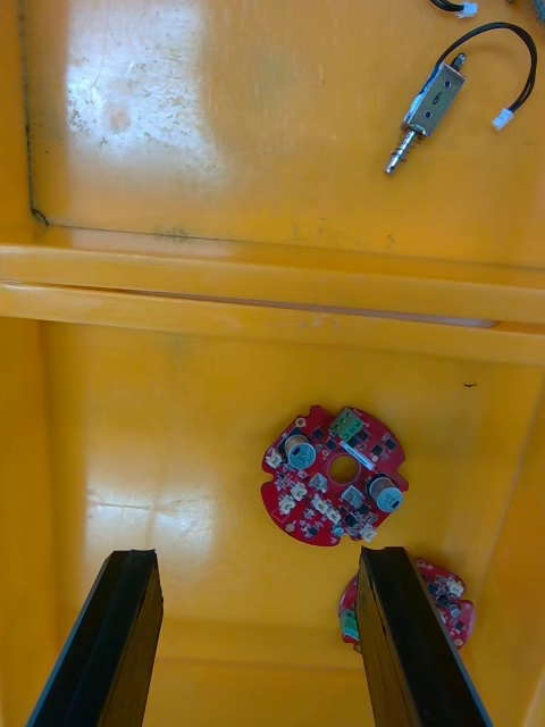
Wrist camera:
Q1. please estimate depth for pixel 399,448
A1. 10.9 in, roughly.

Q2. Work out how far pixel 147,303 is from the camera's viewpoint.
A2. Roughly 7.4 in.

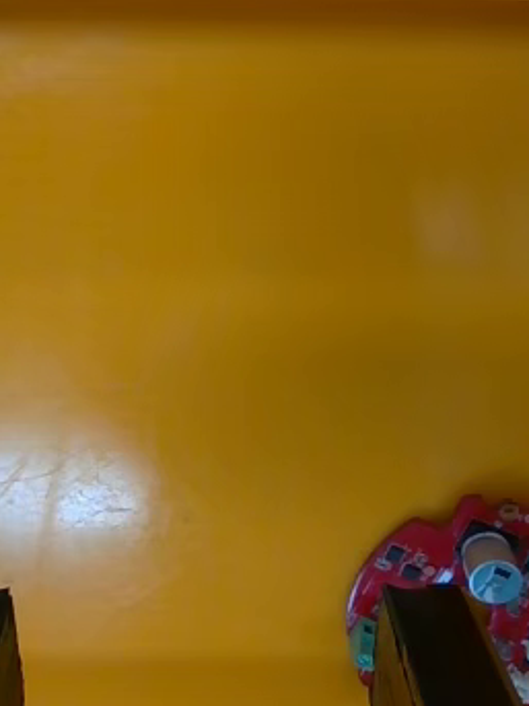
Q3. please estimate depth for pixel 101,414
A3. 9.9 in, roughly.

Q4. Work out how far pixel 439,431 is from the camera's viewpoint.
A4. Roughly 10.4 in.

